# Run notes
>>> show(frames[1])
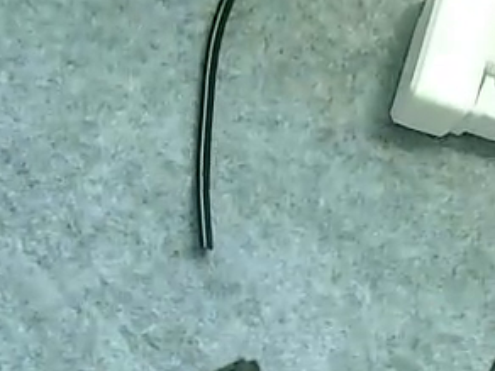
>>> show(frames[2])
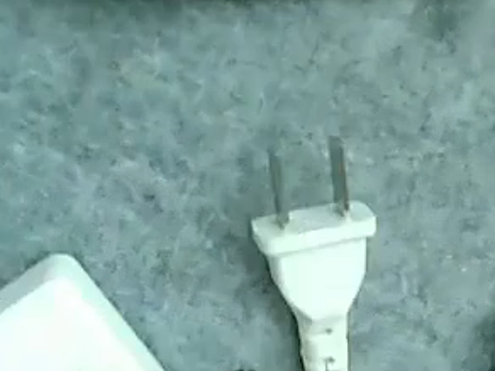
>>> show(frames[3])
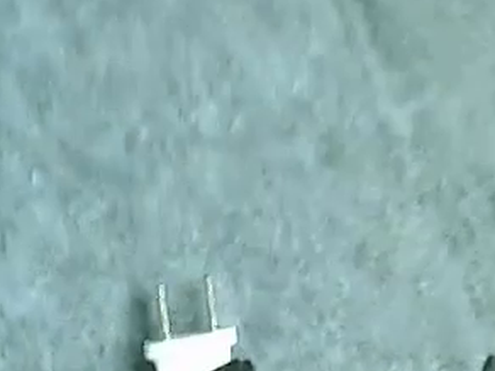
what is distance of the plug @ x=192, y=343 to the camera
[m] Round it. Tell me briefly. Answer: Roughly 0.20 meters.
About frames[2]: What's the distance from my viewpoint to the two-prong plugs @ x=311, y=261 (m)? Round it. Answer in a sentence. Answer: I'd say 0.15 meters.
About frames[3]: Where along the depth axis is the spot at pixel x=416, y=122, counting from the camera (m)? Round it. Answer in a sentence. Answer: It's about 0.22 meters away.
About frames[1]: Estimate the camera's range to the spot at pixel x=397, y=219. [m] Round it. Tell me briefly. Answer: Maybe 0.25 meters.
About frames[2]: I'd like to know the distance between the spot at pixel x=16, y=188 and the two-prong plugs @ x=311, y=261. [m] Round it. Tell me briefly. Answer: approx 0.06 meters
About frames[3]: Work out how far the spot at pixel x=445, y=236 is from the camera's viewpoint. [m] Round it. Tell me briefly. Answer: Around 0.21 meters.
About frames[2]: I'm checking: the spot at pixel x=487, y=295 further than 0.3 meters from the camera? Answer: No
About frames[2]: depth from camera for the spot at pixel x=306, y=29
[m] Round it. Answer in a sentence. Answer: I'd say 0.15 meters.
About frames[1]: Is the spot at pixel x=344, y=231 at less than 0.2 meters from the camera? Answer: No
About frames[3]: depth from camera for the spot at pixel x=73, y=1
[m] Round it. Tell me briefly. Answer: About 0.22 meters.
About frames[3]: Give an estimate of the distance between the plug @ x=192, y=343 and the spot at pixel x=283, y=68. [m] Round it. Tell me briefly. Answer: Best guess: 0.08 meters.
